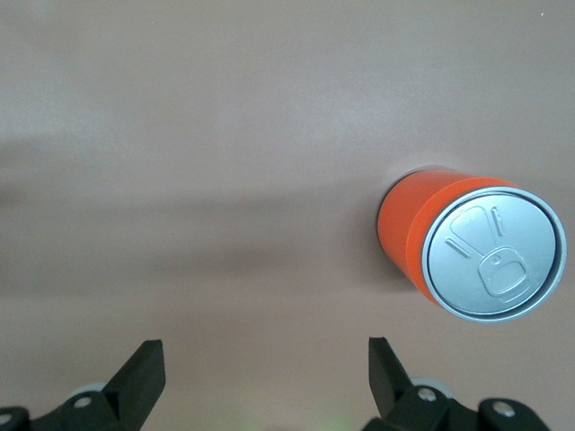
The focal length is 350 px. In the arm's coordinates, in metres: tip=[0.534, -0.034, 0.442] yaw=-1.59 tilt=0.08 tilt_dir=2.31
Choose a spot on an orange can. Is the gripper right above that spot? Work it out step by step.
Orange can: at (422, 229)
Spot straight below the gripper: (296, 206)
Error right in the picture ~ 0.156 m
Error up in the picture ~ -0.002 m
Picture right, in the arm's axes = (cos(yaw), sin(yaw)) = (cos(-1.59), sin(-1.59)) = (-0.019, -1.000)
Picture up, in the arm's axes = (-sin(yaw), cos(yaw)) = (1.000, -0.019)
Move = error right * picture right + error up * picture up = 0.156 * (-0.019, -1.000) + (-0.002) * (1.000, -0.019) = (-0.005, -0.156) m
Goal = tip + move = (0.534, -0.034) + (-0.005, -0.156) = (0.529, -0.190) m
Distance to move = sqrt((-0.005)**2 + (-0.156)**2) = 0.156 m
Lined up (within 0.02 m)? 0.156 >= 0.02, so no
